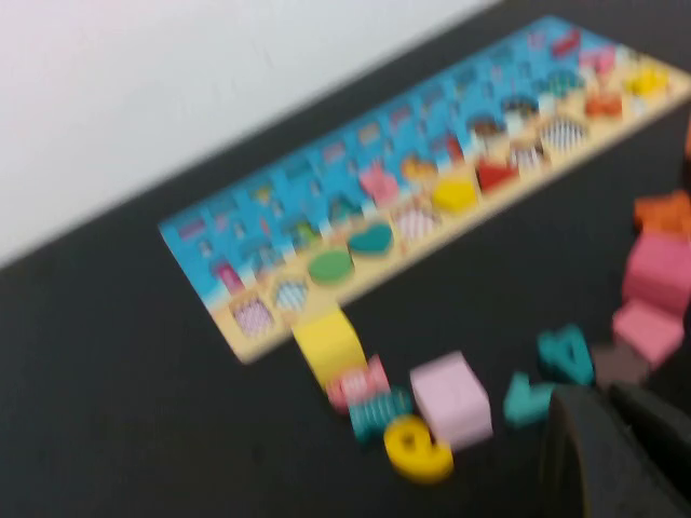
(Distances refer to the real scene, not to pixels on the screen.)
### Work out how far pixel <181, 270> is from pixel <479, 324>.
roughly 26.4 cm

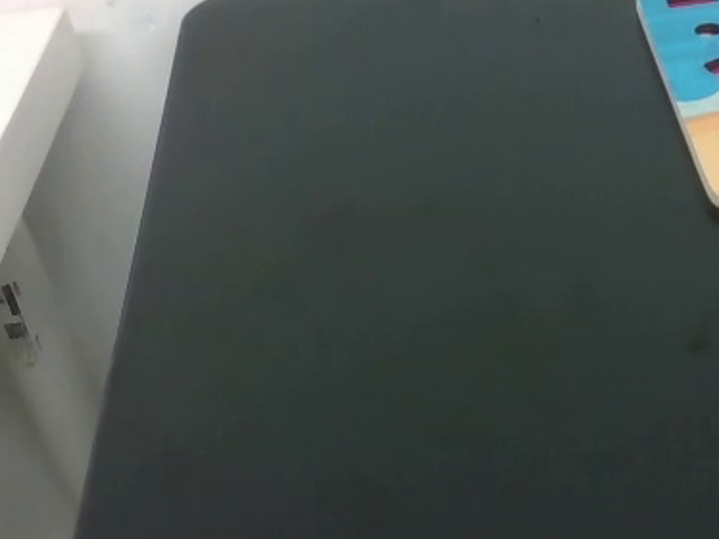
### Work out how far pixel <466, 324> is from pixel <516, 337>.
roughly 2.0 cm

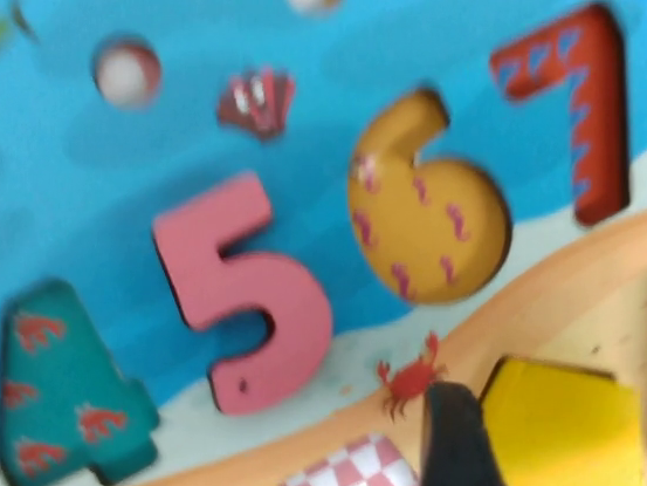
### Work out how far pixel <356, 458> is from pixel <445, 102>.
roughly 6.9 cm

